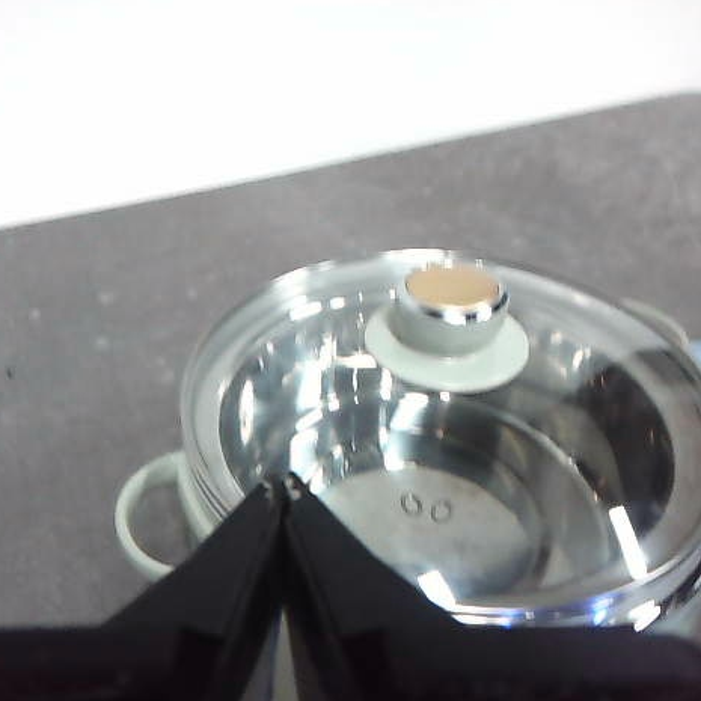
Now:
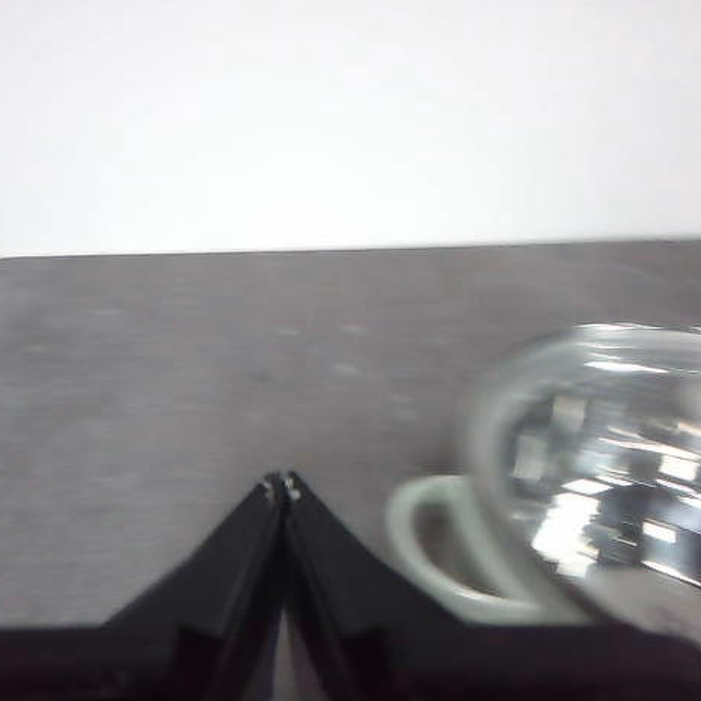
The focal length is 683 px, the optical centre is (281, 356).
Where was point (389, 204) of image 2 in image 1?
[125, 155]
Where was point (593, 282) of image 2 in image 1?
[332, 206]
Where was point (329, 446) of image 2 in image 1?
[88, 431]
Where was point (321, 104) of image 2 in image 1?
[21, 58]
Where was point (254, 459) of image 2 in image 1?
[6, 463]
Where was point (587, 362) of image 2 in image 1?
[293, 307]
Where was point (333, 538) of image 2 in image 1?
on the gripper
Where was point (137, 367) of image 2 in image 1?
out of view
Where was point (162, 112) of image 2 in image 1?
out of view
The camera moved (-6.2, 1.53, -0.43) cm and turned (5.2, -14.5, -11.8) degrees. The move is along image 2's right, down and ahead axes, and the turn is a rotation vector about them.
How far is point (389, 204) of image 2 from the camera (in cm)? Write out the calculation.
Same point in image 1: (125, 155)
Lens distortion: small
Without the rotation = (125, 155) rotated by (-5.2, 14.5, 11.8) degrees = (337, 215)
Parallax in x = 337 − 389 = -52 px
Pixels from centre = 337 − 281 = 56 px
Depth = (focal length × move right − pixels from centre × move ahead) ÷ parallax = (683 × (-6.2) − 56 × (-0.43)) ÷ (-52) = (-4234.6 − (-24.08)) ÷ (-52) = -4210.52 ÷ (-52) = 81.0 cm
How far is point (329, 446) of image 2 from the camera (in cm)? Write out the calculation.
Same point in image 1: (88, 431)
Lens distortion: small
Without the rotation = (88, 431) rotated by (-5.2, 14.5, 11.8) degrees = (246, 467)
Parallax in x = 246 − 329 = -83 px
Pixels from centre = 246 − 281 = -35 px
Depth = (focal length × move right − pixels from centre × move ahead) ÷ parallax = (683 × (-6.2) − (-35) × (-0.43)) ÷ (-83) = (-4234.6 − 15.05) ÷ (-83) = -4249.65 ÷ (-83) = 51.2 cm
